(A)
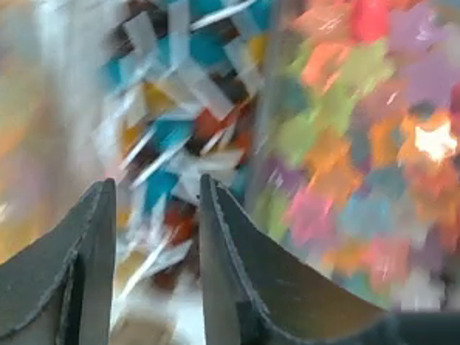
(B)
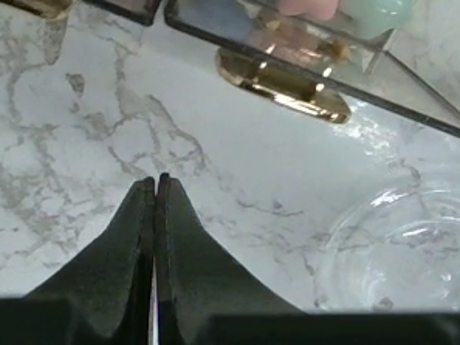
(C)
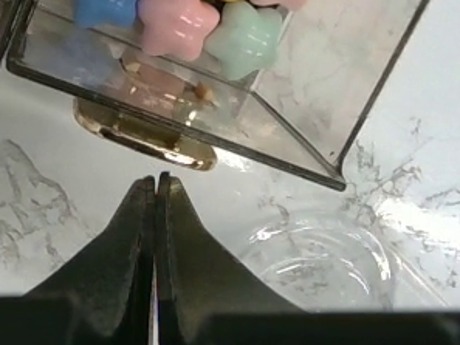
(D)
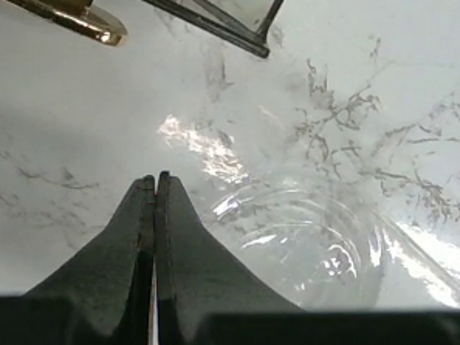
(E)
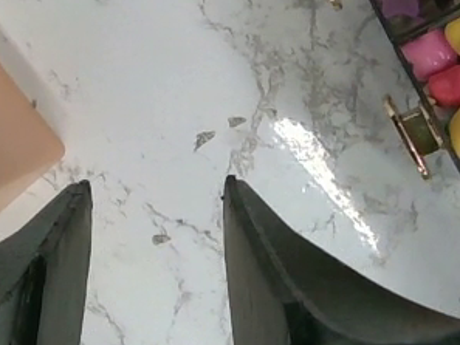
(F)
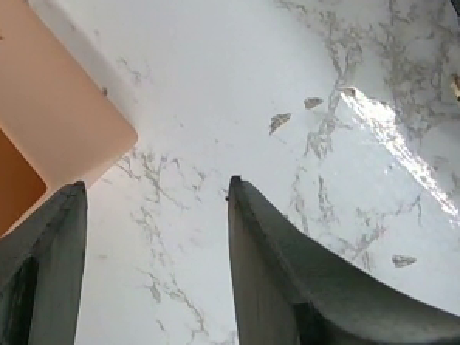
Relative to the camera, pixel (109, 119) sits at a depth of 32.7 centimetres.
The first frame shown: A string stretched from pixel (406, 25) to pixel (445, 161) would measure 5.5 centimetres.
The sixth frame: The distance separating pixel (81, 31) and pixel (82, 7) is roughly 1.4 centimetres.
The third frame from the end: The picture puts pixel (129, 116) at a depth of 18.1 centimetres.
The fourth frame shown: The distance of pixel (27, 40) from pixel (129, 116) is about 3.8 centimetres.
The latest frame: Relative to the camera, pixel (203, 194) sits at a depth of 34.0 centimetres.
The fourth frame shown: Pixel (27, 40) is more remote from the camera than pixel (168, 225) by 5.4 centimetres.
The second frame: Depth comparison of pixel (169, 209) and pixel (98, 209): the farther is pixel (98, 209).
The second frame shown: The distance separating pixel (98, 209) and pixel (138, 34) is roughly 6.8 centimetres.
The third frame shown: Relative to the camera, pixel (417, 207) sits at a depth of 23.7 centimetres.
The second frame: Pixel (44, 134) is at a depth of 20.8 centimetres.
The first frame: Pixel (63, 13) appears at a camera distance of 27.3 centimetres.
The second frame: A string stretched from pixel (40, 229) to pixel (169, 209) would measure 12.3 centimetres.
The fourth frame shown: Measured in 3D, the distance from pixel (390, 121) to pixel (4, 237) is 13.1 centimetres.
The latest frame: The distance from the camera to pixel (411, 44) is 28.3 centimetres.
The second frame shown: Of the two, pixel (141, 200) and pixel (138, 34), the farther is pixel (138, 34).
